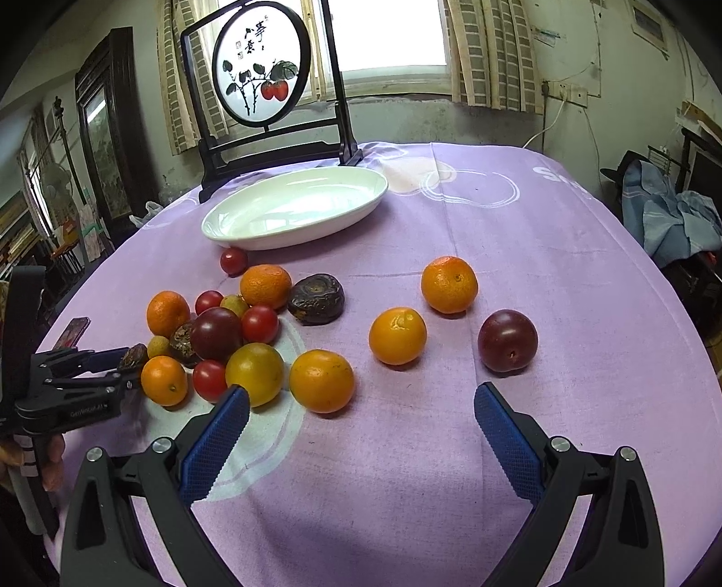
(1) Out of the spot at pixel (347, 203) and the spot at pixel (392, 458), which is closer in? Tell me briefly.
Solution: Should be the spot at pixel (392, 458).
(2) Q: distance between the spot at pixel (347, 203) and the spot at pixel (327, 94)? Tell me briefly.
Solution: Roughly 905 mm in a straight line.
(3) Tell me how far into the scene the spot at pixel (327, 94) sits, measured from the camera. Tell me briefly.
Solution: 935 mm, roughly.
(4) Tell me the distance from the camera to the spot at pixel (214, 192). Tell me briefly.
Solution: Looks like 583 mm.
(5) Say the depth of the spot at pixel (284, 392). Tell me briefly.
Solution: About 170 mm from the camera.
